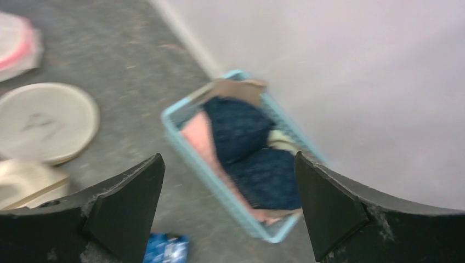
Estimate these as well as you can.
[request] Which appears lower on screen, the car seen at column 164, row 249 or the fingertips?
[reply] the car seen at column 164, row 249
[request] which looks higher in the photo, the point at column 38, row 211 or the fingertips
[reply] the fingertips
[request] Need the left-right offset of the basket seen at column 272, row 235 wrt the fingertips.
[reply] 71 mm to the right
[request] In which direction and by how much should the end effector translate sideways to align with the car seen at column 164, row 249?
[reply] 103 mm to the left
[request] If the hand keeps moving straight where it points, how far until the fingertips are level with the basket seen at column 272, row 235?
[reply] 34 mm
